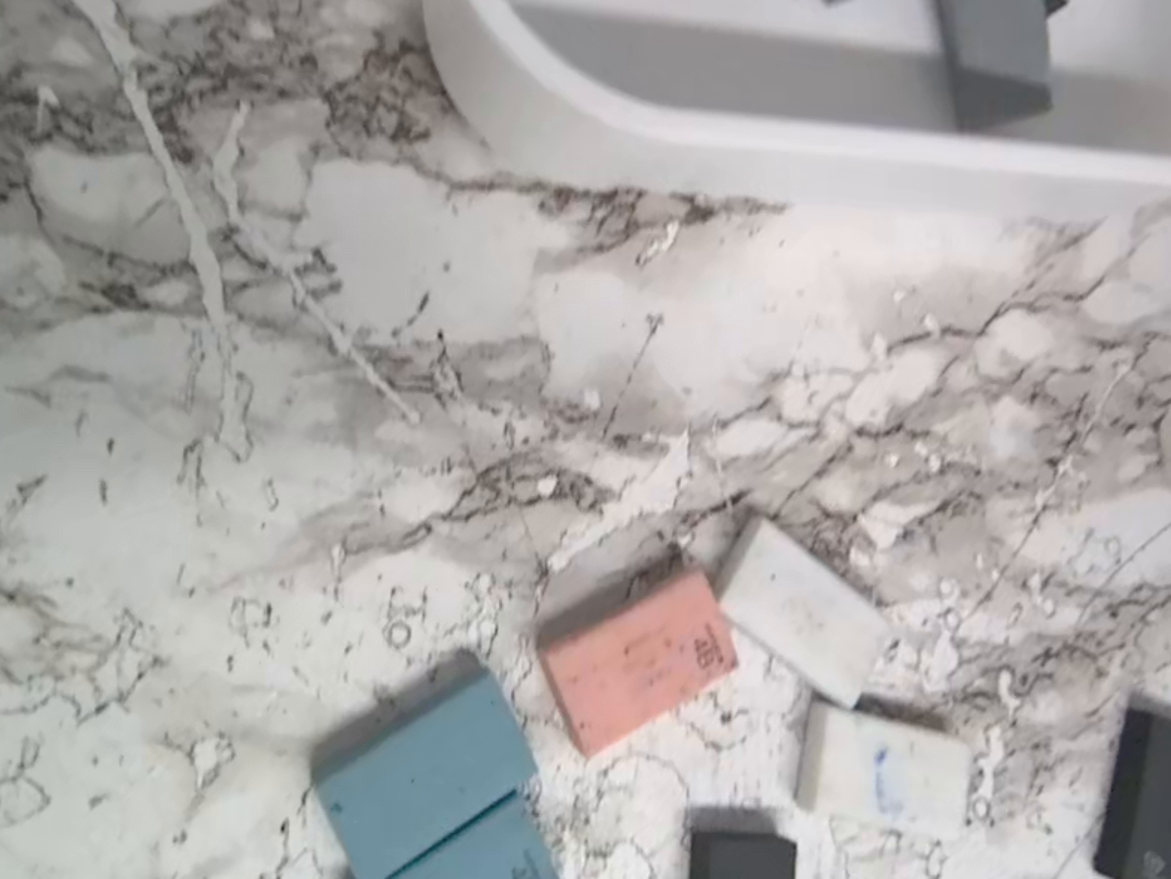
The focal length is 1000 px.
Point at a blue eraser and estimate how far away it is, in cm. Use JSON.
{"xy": [449, 759], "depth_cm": 21.5}
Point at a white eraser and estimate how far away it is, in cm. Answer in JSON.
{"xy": [787, 598], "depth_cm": 24.3}
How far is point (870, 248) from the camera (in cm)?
27.2
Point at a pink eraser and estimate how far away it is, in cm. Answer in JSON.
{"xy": [647, 660], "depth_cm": 23.1}
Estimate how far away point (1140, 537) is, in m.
0.289
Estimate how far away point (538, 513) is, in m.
0.236
